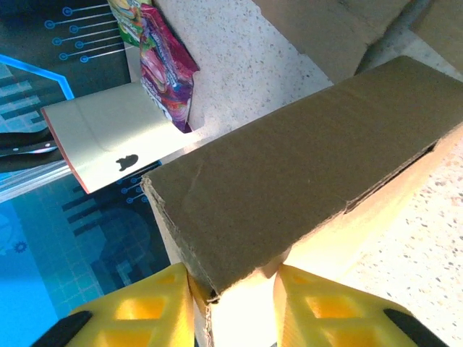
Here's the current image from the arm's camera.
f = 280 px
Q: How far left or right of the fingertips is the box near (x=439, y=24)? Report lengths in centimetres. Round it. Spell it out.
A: right ten centimetres
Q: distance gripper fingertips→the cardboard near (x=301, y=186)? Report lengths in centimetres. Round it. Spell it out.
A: four centimetres
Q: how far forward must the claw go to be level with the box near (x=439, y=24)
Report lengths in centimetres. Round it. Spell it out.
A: nine centimetres
